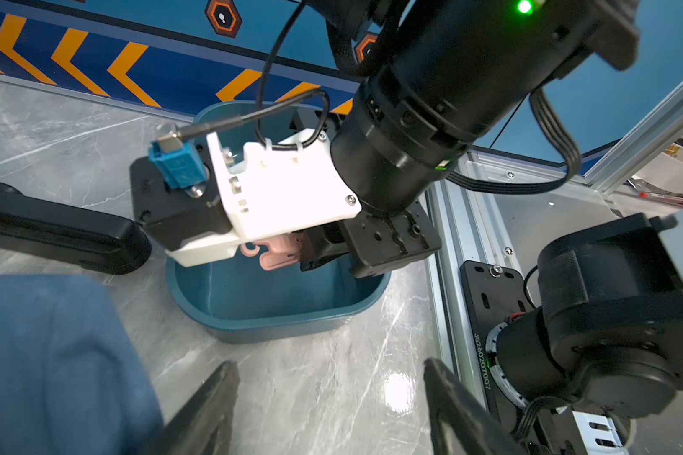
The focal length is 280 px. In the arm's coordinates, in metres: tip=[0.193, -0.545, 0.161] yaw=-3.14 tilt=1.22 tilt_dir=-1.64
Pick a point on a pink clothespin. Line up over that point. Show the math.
Pink clothespin: at (284, 245)
Where the gripper would land: (298, 436)
Error right in the image: about -0.024 m
Error up in the image: about 0.093 m
Image right, in the arm's axes = (cos(yaw), sin(yaw)) = (cos(-3.14), sin(-3.14)) = (-1.000, -0.002)
Image up, in the arm's axes = (-sin(yaw), cos(yaw)) = (0.002, -1.000)
Move = error right * image right + error up * image up = -0.024 * (-1.000, -0.002) + 0.093 * (0.002, -1.000) = (0.024, -0.093) m
Target = tip + move = (0.193, -0.545) + (0.024, -0.093) = (0.217, -0.638) m
Length of the move = sqrt(0.024^2 + (-0.093)^2) = 0.096 m
Lined up to begin with (within 0.02 m)? 0.096 >= 0.02, so no
